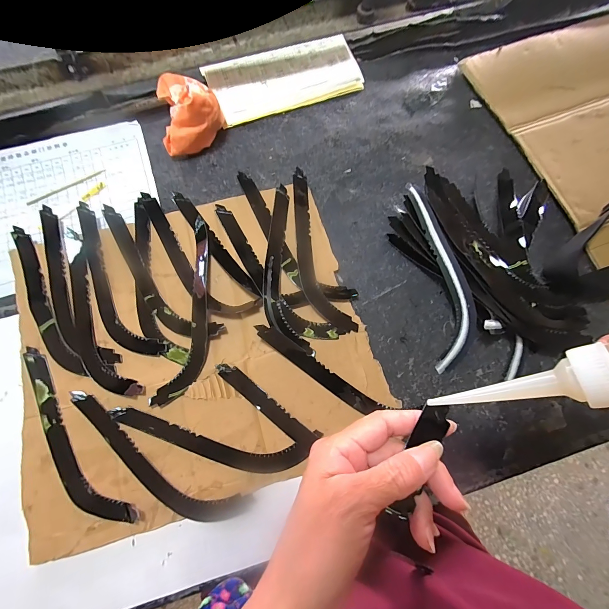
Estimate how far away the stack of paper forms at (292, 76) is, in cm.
41.9
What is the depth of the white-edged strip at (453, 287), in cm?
32.6
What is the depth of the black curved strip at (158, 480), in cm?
29.9
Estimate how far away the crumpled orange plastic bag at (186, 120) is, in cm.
37.8
